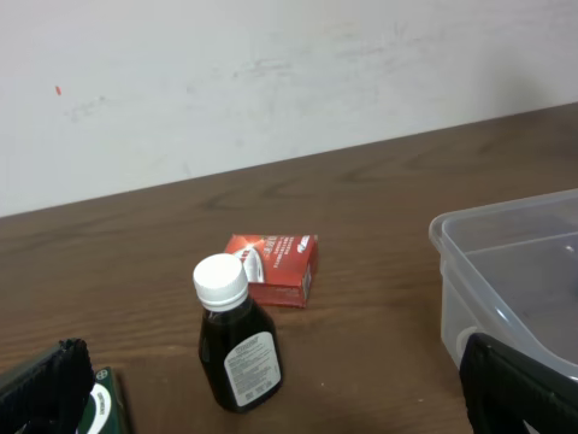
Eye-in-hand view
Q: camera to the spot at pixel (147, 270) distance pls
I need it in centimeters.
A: Relative to the camera, the spot at pixel (147, 270) sits at a depth of 41.6 cm.
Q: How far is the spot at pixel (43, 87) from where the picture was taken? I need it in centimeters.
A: The spot at pixel (43, 87) lies at roughly 49.9 cm from the camera.
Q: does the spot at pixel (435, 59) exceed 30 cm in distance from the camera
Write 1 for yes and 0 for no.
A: 1
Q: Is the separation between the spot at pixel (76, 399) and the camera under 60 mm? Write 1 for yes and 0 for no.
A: 0
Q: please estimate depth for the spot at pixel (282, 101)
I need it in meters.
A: The range from the camera to the spot at pixel (282, 101) is 0.566 m.
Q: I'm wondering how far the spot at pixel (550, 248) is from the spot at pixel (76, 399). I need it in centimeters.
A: Going straight from the spot at pixel (76, 399) to the spot at pixel (550, 248) covers 30.6 cm.
